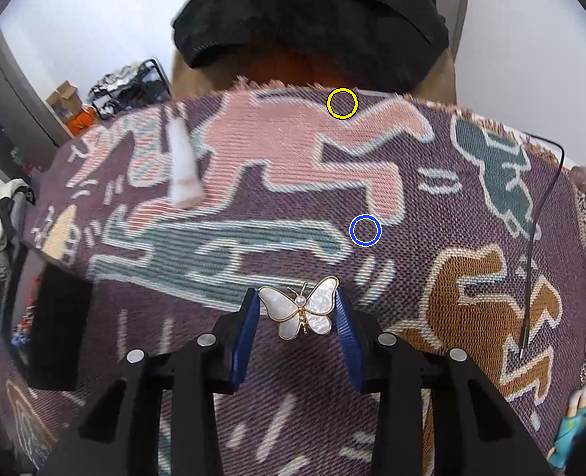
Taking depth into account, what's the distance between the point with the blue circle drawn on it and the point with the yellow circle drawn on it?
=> 12.3 centimeters
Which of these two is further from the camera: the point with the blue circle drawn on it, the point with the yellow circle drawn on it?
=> the point with the yellow circle drawn on it
